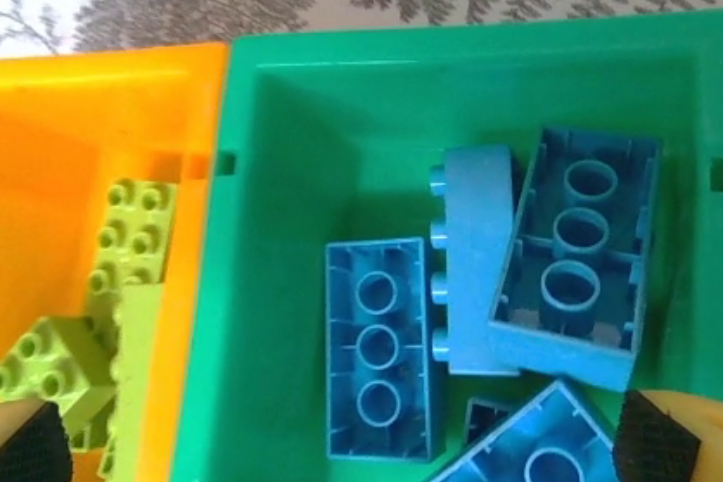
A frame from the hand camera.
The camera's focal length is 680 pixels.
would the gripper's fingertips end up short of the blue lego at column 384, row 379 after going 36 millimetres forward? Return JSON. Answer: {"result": true}
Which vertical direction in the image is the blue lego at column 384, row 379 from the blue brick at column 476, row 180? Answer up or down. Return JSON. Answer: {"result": "down"}
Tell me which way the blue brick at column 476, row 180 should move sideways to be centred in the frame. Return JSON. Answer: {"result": "left"}
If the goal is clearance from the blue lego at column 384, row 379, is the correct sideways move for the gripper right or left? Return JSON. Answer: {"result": "left"}
